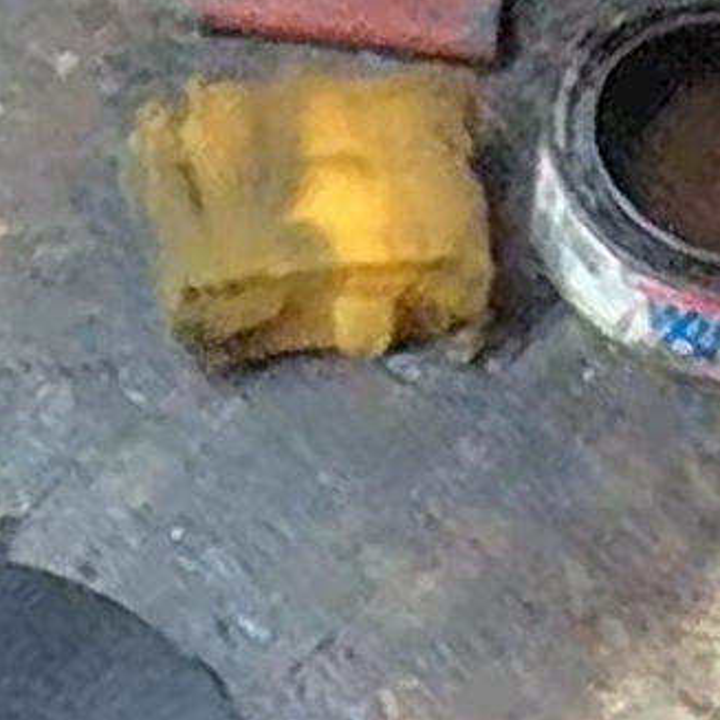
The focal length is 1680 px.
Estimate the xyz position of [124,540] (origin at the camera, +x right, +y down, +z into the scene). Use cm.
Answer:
(-6.0, 4.6, 43.6)

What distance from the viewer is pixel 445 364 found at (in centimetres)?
46.1

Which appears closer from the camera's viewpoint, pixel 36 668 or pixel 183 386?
pixel 36 668

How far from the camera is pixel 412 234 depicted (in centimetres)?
43.1

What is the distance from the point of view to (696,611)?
0.428 m

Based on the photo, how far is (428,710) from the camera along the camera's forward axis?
0.414 meters

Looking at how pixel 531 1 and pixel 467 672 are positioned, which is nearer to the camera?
pixel 467 672

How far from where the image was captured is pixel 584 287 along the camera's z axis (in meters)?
0.458

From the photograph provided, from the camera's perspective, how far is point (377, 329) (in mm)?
453

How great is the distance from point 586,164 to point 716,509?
3.87 inches

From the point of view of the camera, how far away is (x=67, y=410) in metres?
0.455

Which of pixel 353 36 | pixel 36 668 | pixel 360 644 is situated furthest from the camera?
pixel 353 36

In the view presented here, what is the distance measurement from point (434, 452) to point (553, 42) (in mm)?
150

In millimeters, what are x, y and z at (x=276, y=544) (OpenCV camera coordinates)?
(-21, 48, 436)

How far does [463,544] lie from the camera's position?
0.436m

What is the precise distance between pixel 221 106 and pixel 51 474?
0.106 m

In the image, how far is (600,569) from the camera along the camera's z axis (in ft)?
1.418

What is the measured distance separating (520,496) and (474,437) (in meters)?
0.021

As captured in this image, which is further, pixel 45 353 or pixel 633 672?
pixel 45 353

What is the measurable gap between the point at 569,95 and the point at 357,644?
0.159 m

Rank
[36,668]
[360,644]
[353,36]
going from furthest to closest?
[353,36] > [360,644] > [36,668]

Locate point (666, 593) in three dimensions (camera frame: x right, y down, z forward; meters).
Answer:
(0.079, 0.060, 0.430)

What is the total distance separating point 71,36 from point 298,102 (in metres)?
0.103
